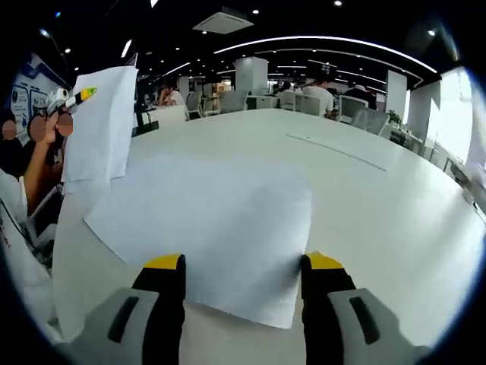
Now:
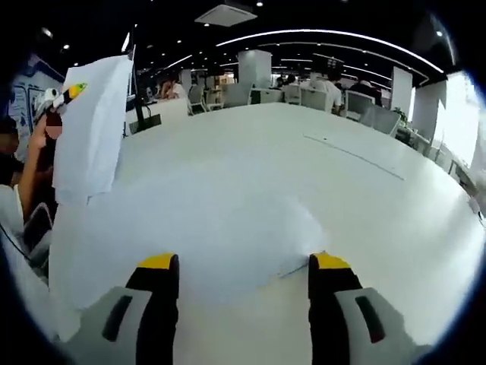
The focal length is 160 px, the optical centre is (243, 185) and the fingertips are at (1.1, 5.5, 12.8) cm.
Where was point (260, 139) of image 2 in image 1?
[253, 141]
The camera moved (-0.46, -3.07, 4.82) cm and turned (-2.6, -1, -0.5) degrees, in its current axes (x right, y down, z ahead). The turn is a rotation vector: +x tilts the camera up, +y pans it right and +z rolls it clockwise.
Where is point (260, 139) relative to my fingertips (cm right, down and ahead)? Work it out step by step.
Same point in image 1: (253, 141)
Lens distortion: small
Corrected for the turn = (253, 141) rotated by (2.6, 1, 0.5) degrees = (256, 133)
Disparity in y = 133 - 139 = -6 px, too small to triangulate
Depth: about 33.9 cm
Right of the camera: about 3.6 cm
Down from the camera: about -9.9 cm
Offset = (right, down, depth) - fingertips = (3.6, -9.9, 33.9) - (1.1, 5.5, 12.8) = (2.5, -15.4, 21.1) cm
Between the fingers? no
